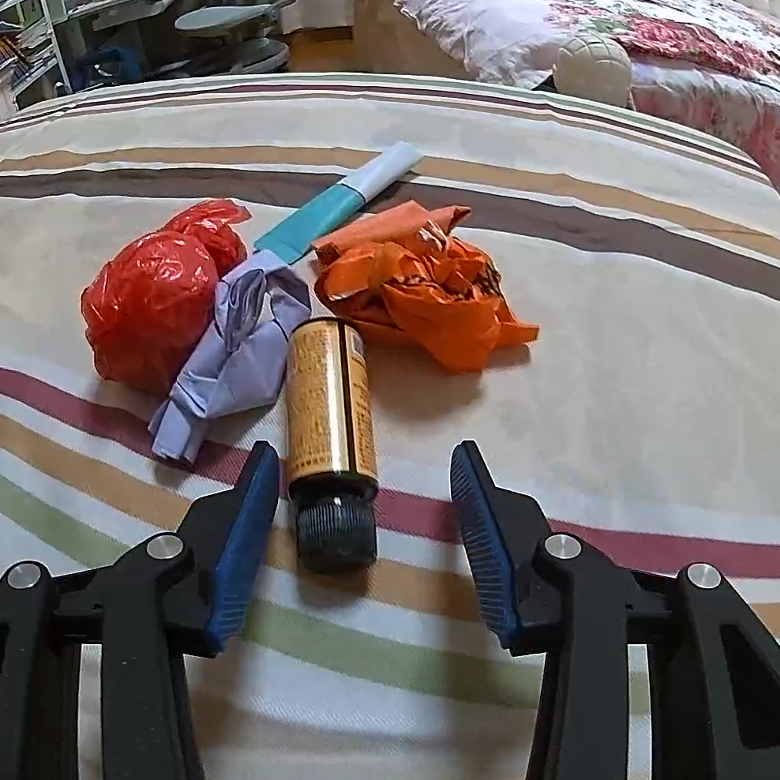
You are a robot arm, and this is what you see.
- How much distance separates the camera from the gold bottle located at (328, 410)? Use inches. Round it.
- 5 inches
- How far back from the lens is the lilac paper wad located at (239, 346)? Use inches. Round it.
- 6 inches
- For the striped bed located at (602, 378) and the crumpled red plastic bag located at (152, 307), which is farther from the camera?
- the striped bed
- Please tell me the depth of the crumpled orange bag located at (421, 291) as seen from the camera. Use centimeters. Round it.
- 14 centimeters
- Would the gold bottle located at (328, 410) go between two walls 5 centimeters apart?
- yep
